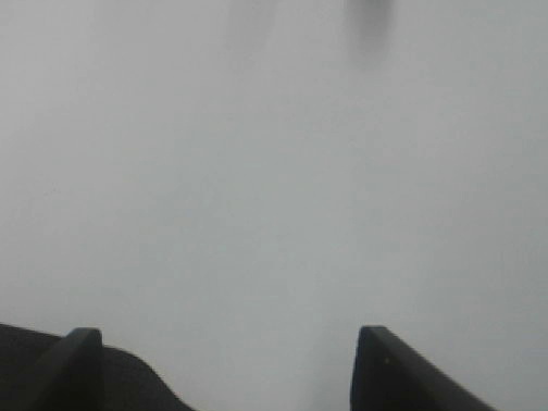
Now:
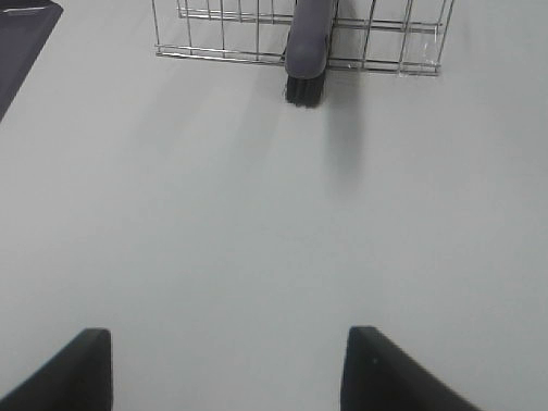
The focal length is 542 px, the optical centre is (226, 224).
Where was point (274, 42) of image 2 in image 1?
out of view
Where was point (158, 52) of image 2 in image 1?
out of view
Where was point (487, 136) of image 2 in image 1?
out of view
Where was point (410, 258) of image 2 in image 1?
[445, 136]
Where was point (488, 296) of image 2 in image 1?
[535, 181]
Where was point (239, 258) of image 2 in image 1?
[243, 144]
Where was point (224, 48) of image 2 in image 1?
out of view
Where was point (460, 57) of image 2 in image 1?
out of view
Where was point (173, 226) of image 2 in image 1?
[164, 106]
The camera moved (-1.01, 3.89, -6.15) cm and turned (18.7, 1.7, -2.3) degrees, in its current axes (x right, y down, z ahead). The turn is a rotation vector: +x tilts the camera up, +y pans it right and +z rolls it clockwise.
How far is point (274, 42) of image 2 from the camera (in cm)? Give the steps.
In image 1: out of view, so can't triangulate
Depth by eye ~ 60.3 cm
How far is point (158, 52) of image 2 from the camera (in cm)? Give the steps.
In image 1: out of view, so can't triangulate
Depth by eye ~ 59.8 cm
